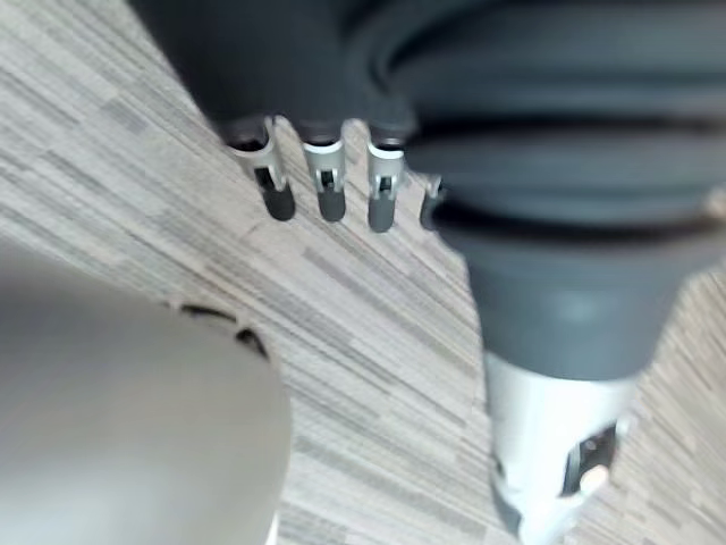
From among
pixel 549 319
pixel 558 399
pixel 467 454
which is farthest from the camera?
pixel 467 454

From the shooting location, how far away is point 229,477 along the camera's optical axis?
0.619 feet

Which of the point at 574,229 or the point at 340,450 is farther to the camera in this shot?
the point at 340,450

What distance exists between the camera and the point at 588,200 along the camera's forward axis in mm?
96

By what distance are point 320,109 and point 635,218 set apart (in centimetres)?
10.0

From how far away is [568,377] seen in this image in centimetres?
14.1

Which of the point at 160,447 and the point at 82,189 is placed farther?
the point at 82,189

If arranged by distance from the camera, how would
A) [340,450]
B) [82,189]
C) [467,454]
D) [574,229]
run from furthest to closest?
[467,454] > [340,450] > [82,189] > [574,229]

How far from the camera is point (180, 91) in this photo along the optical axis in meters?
0.588

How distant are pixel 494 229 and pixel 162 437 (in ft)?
0.589

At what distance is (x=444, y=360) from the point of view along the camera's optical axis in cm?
85.2

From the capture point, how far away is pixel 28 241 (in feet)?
1.510

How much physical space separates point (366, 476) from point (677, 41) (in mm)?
765

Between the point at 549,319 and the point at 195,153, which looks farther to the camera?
the point at 195,153

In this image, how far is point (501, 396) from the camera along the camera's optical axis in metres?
0.167

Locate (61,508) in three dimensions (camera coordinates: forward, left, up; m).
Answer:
(0.138, 0.127, -0.092)

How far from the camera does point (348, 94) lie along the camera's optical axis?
0.111m

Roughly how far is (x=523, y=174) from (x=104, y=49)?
28.47 inches

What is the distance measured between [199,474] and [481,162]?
195 millimetres

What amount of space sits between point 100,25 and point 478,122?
73.1 centimetres

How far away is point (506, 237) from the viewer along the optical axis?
90 mm

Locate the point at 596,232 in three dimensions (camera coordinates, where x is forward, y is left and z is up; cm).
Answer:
(7.5, -5.0, 1.1)

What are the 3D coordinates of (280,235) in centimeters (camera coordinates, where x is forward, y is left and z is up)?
(65.5, 17.4, 9.2)
